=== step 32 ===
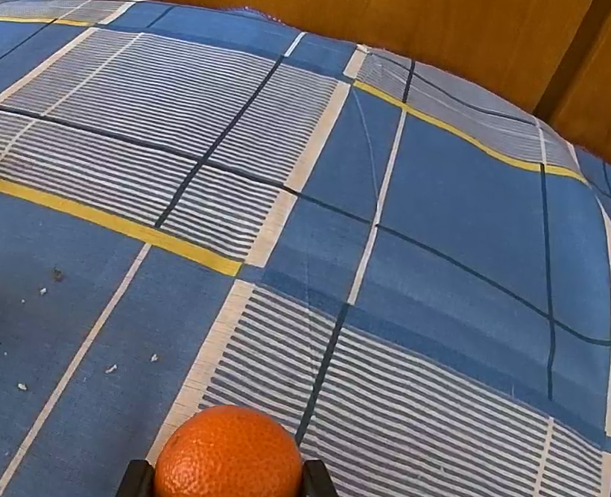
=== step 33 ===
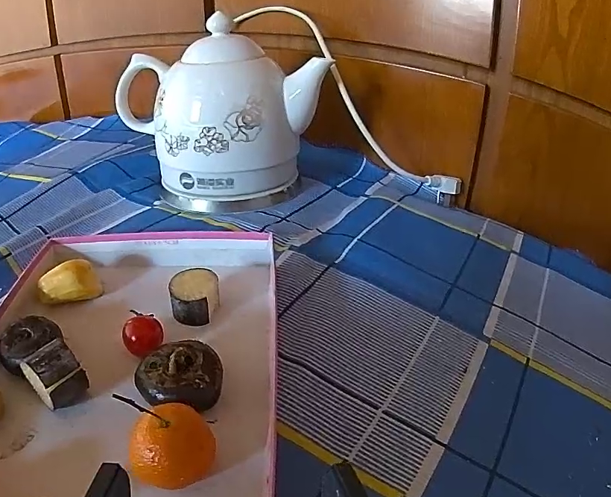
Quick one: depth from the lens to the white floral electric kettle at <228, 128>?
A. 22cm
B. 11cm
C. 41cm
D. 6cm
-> C.
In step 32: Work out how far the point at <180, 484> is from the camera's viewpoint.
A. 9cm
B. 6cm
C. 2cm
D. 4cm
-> A.
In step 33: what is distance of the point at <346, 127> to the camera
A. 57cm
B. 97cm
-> A.
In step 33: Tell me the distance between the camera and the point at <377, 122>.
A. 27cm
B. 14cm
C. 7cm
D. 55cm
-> D.
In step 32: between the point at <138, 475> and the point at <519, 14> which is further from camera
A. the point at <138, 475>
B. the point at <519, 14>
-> B.
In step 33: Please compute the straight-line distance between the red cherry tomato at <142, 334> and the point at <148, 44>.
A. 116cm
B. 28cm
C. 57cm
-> C.
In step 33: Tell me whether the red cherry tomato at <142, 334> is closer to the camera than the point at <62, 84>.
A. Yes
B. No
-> A.
